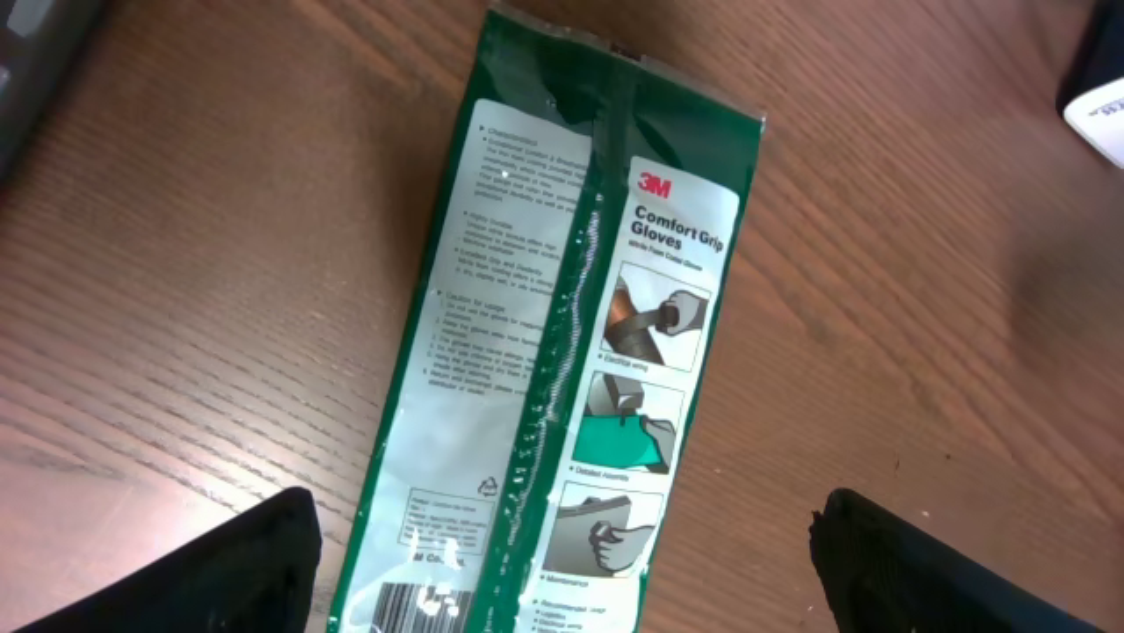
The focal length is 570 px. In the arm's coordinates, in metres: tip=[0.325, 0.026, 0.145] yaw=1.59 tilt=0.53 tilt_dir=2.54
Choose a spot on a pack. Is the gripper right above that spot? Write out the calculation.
Pack: pixel (580, 334)
Spot straight below the gripper: (449, 389)
Gap right in the image ~ 0.053 m
Gap up in the image ~ 0.022 m
Image right, in the arm's axes = (cos(yaw), sin(yaw)) = (cos(1.59), sin(1.59)) = (-0.019, 1.000)
Image up, in the arm's axes = (-sin(yaw), cos(yaw)) = (-1.000, -0.019)
Move = gap right * image right + gap up * image up = 0.053 * (-0.019, 1.000) + 0.022 * (-1.000, -0.019) = (-0.023, 0.053) m
New position = tip + move = (0.325, 0.026) + (-0.023, 0.053) = (0.302, 0.079) m
Length of the move = sqrt((-0.023)**2 + 0.053**2) = 0.058 m
Lined up (within 0.02 m)? 0.058 >= 0.02, so no
